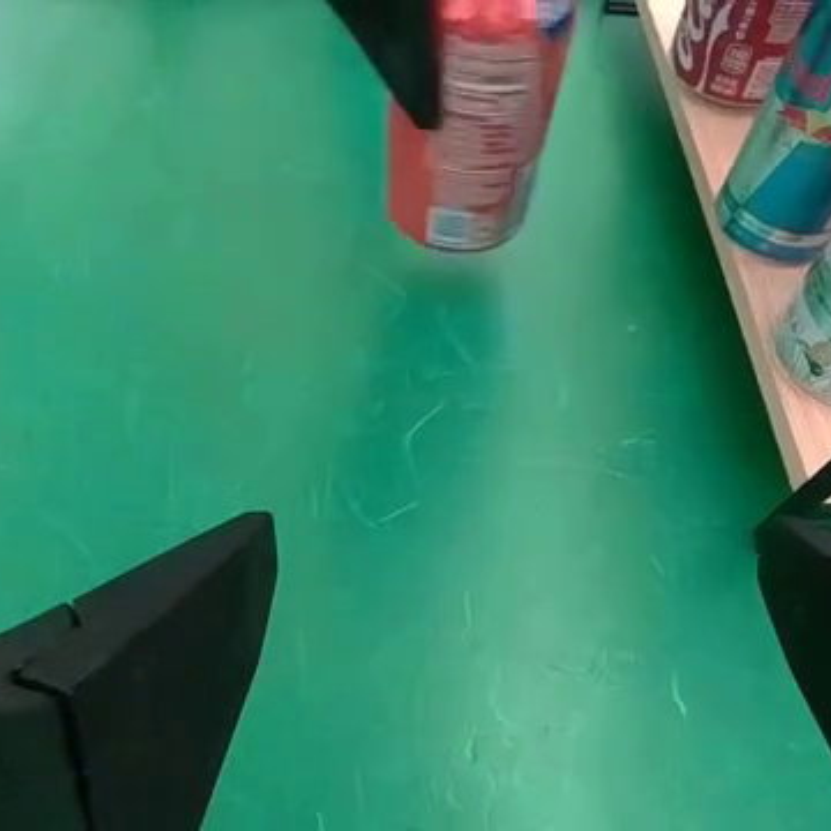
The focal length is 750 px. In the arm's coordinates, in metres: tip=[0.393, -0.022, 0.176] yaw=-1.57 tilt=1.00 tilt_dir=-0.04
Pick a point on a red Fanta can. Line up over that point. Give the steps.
Red Fanta can: at (460, 169)
Going straight down, the gripper lands at: (442, 788)
Error right in the picture ≈ -0.002 m
Error up in the picture ≈ 0.197 m
Picture right, in the arm's axes = (cos(yaw), sin(yaw)) = (cos(-1.57), sin(-1.57)) = (0.001, -1.000)
Picture up, in the arm's axes = (-sin(yaw), cos(yaw)) = (1.000, 0.001)
Move = error right × picture right + error up × picture up = -0.002 × (0.001, -1.000) + 0.197 × (1.000, 0.001) = (0.197, 0.002) m
New position = tip + move = (0.393, -0.022) + (0.197, 0.002) = (0.590, -0.020) m
Length of the move = √(0.197² + 0.002²) = 0.197 m
Already lined up (within 0.02 m)? 0.197 ≥ 0.02, so no
